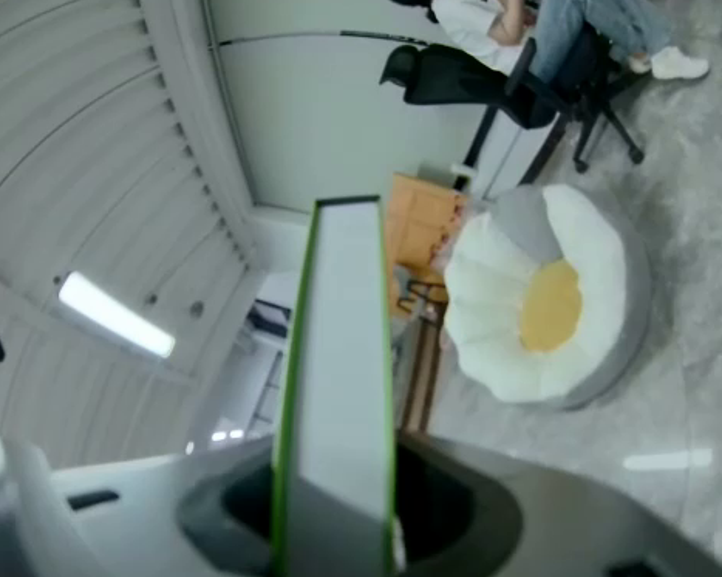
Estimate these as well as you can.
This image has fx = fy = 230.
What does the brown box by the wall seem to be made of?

Cardboard

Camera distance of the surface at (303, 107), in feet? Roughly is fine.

5 feet from the camera.

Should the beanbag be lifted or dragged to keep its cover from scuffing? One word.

Lifted

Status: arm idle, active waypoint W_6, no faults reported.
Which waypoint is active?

W_6

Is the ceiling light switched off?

No, it's lit

